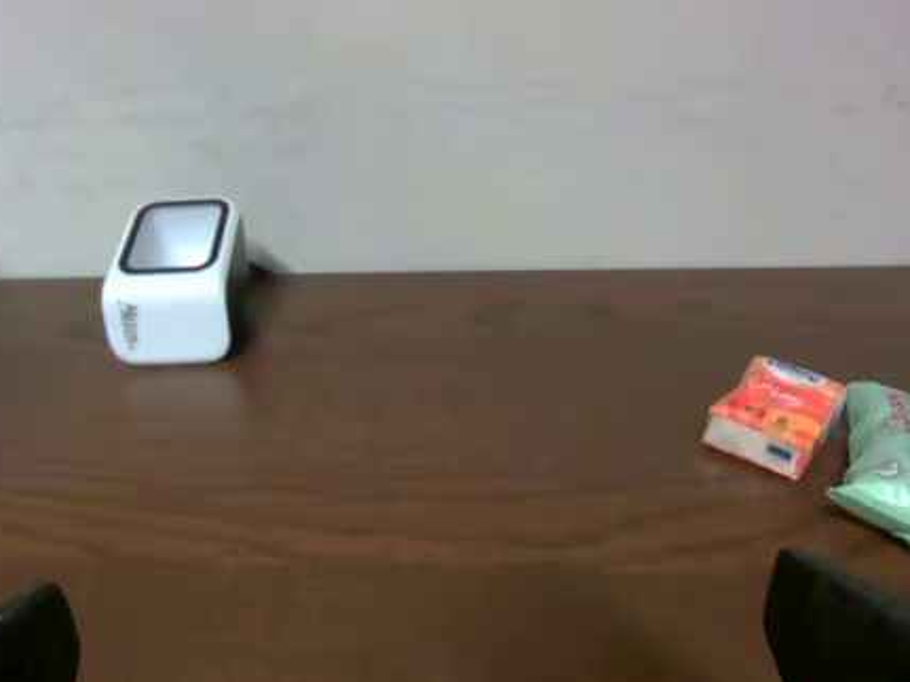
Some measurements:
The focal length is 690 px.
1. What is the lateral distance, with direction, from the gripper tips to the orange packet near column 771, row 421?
Something like 197 millimetres right.
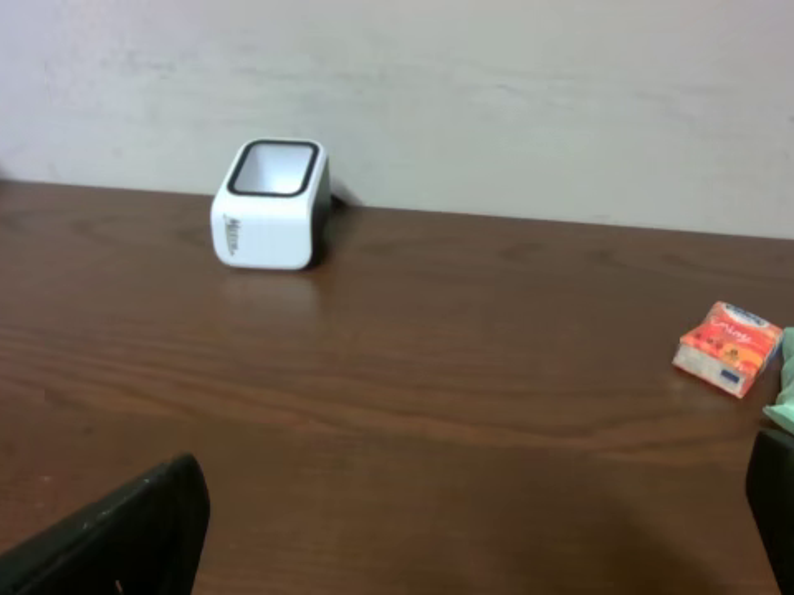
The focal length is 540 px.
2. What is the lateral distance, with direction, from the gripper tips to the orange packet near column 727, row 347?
Something like 185 millimetres right.
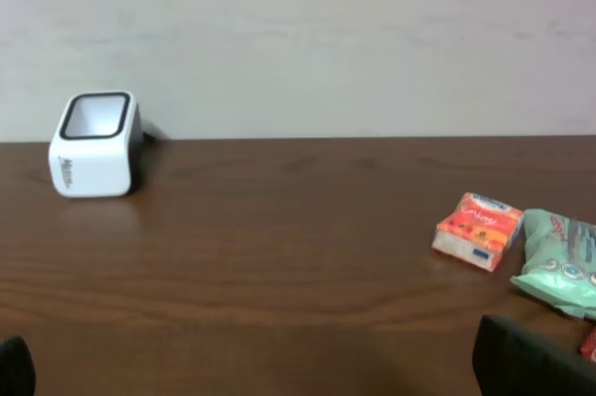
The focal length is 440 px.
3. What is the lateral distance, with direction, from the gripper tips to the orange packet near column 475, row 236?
Something like 195 millimetres right.
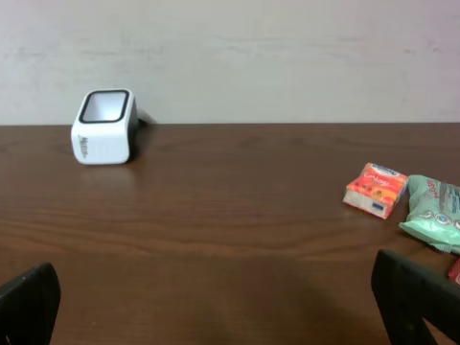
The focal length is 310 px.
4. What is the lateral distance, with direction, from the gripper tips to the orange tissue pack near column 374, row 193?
Something like 196 millimetres right.
